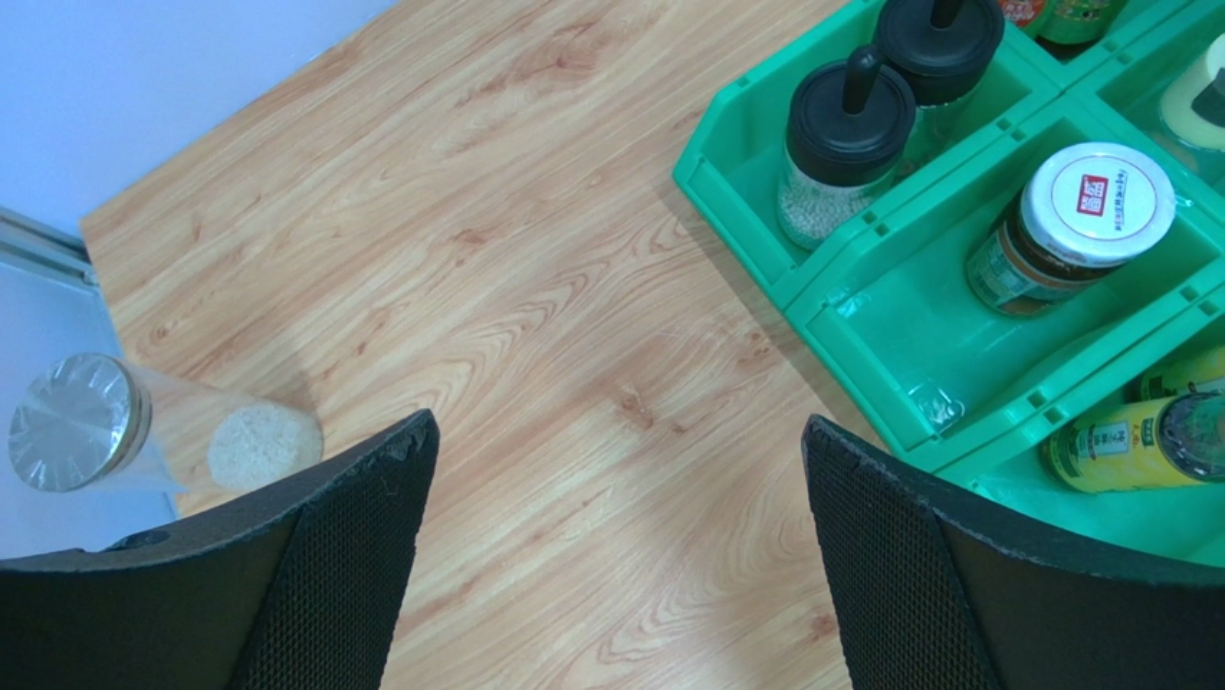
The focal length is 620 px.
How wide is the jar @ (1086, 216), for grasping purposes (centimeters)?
approx. 5.9 cm
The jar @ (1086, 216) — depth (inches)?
approx. 11.4 in
